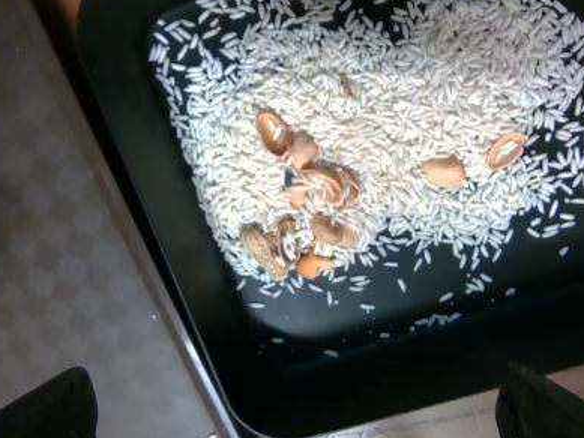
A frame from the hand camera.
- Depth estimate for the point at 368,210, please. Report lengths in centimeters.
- 20.8 centimetres.
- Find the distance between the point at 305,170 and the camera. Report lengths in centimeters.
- 20.2 centimetres.
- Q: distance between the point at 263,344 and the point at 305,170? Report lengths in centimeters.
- 8.5 centimetres.
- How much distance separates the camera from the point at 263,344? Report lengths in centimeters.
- 22.8 centimetres.
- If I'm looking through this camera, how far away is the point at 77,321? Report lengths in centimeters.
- 22.9 centimetres.
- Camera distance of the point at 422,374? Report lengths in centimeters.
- 20.4 centimetres.
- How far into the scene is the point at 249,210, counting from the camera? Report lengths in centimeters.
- 21.0 centimetres.
